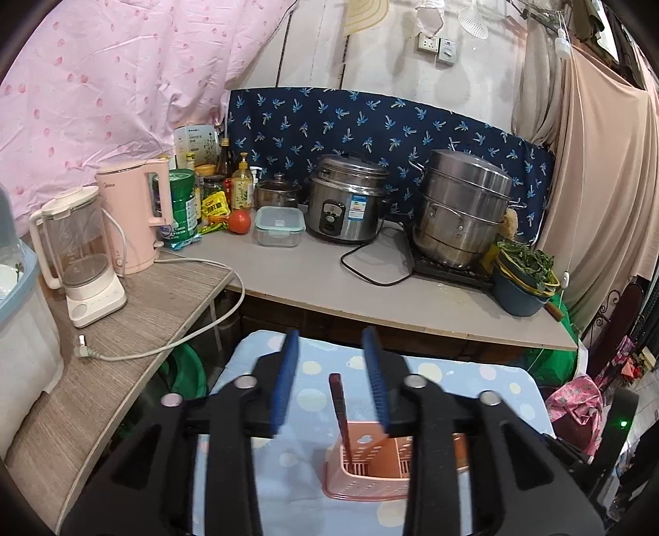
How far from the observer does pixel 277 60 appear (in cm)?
84.2

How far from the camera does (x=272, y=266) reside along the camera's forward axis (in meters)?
0.644

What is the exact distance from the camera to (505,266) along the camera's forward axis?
0.612 m

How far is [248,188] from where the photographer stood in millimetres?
874

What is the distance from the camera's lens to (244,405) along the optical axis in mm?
67

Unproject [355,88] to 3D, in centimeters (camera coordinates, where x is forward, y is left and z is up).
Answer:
(88.0, -10.8, 76.0)

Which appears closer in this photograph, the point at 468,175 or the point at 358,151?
the point at 468,175

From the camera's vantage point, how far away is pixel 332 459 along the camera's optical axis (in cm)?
23.2

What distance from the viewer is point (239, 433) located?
0.176 ft

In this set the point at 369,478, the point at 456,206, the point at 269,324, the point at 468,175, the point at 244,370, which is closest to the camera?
the point at 369,478

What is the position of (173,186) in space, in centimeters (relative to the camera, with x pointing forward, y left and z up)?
(53.6, 40.2, 20.7)

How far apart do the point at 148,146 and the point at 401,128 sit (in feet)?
2.928

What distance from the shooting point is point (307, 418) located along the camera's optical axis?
34.4 cm

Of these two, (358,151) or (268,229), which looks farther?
(358,151)

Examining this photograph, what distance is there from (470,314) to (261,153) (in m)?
1.010

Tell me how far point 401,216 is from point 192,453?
110.1 centimetres

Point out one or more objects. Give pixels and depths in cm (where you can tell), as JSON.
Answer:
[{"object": "lidded box", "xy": [279, 226], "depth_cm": 70.3}, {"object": "pink slotted caddy", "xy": [370, 473]}, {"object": "pink kettle", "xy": [134, 215], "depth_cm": 41.9}, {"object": "grey counter", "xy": [329, 284], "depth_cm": 61.4}, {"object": "rice cooker", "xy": [348, 205], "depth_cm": 73.2}, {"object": "steel steamer pot", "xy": [463, 205], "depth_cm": 60.0}]

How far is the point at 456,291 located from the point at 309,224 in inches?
19.93
